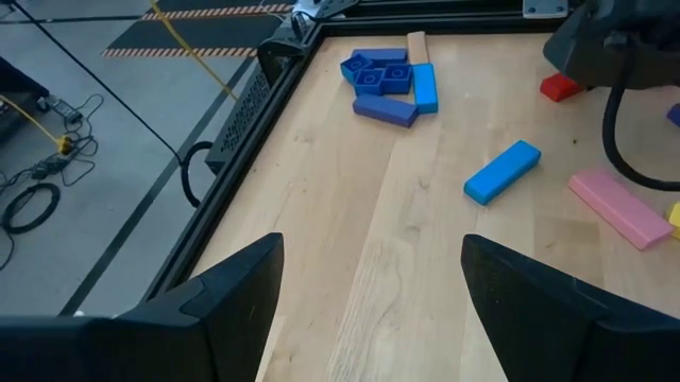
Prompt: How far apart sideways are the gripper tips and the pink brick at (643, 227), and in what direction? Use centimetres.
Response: I need to move sideways to line up with the pink brick at (643, 227), and the move is 22.0 centimetres to the right.

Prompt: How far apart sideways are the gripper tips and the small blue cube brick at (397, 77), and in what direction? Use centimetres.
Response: I need to move sideways to line up with the small blue cube brick at (397, 77), and the move is 5.5 centimetres to the right.

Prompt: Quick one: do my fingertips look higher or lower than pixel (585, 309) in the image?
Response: The fingertips are higher in the image.

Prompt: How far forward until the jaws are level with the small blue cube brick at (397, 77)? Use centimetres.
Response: The remaining forward travel before the fingers are even with the small blue cube brick at (397, 77) is 34.4 centimetres.

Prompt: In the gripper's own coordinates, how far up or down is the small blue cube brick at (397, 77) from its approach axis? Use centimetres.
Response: The TCP, moving up or down in the gripper's frame to center on the small blue cube brick at (397, 77), needs to go 4.6 centimetres up.

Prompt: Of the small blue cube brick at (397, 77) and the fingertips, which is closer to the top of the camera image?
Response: The small blue cube brick at (397, 77) is nearer the top of the camera image than the fingertips.

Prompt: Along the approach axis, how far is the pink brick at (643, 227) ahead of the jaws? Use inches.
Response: Looking down the gripper's axis, the fingertips are behind the pink brick at (643, 227) by 5.5 inches.

